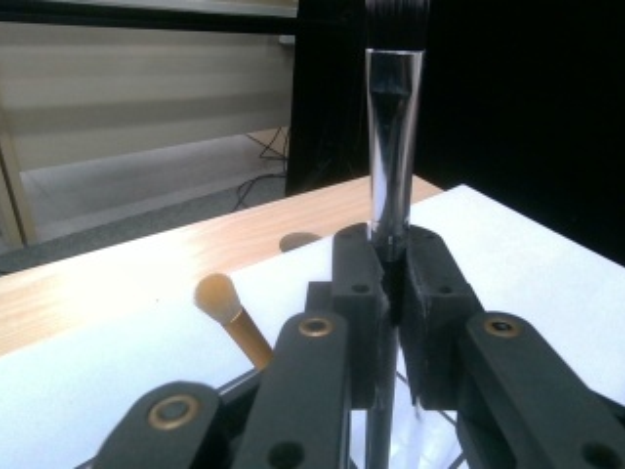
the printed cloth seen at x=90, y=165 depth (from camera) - No printed cloth in view.
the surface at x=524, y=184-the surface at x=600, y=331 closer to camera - The surface at x=600, y=331.
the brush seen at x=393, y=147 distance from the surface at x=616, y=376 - 12.5 inches.
